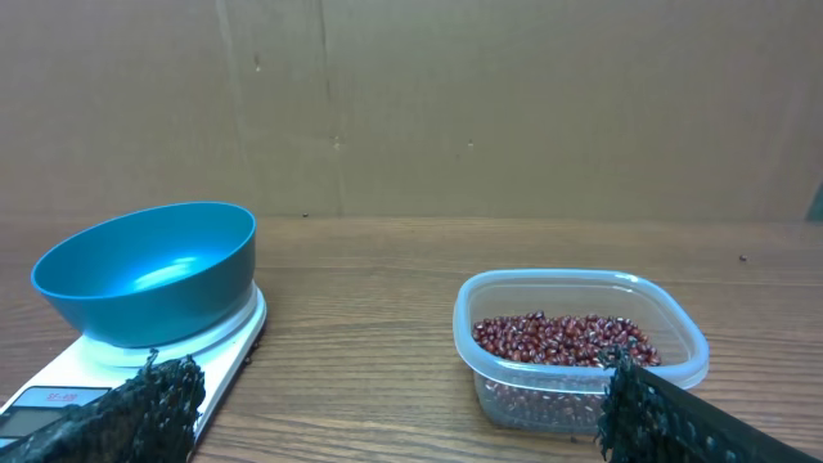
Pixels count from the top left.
### For someone standing in front of the camera and facing it, is the white scale at (x=53, y=403) to their left or right?
Right

### Compared with panning left, does panning the camera right carry less or more chance of the empty blue bowl at (x=144, y=272) blocking the middle of the view?
Less

